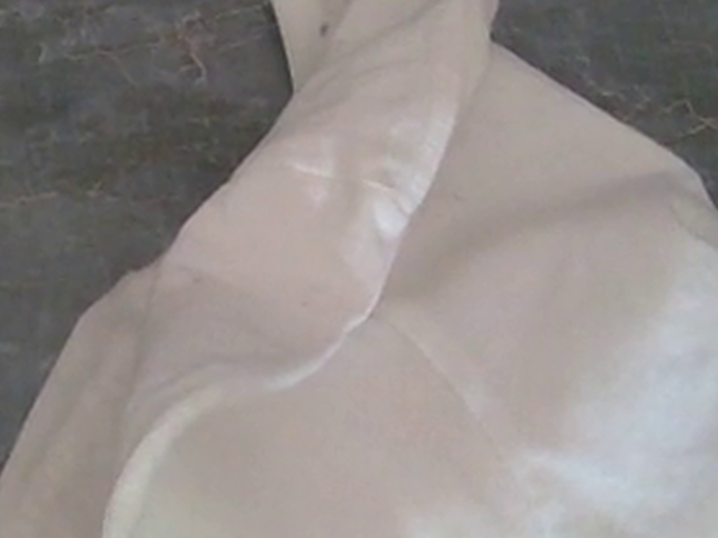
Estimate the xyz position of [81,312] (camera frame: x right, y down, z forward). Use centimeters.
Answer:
(-8.1, 1.3, 28.8)

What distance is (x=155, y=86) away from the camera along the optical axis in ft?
1.000

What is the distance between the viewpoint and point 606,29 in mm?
334

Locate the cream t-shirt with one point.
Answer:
[631, 485]

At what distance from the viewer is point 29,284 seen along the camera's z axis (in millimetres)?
286

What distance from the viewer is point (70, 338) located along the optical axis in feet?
0.911

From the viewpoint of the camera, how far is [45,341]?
284 mm

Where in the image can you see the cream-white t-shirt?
[528, 485]

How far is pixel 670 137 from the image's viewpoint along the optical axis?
331 mm

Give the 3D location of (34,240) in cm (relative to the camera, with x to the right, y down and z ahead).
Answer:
(-9.5, -0.9, 28.9)

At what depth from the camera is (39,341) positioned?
284 mm

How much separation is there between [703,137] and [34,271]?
208 millimetres

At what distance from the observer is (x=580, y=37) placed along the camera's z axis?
332 mm
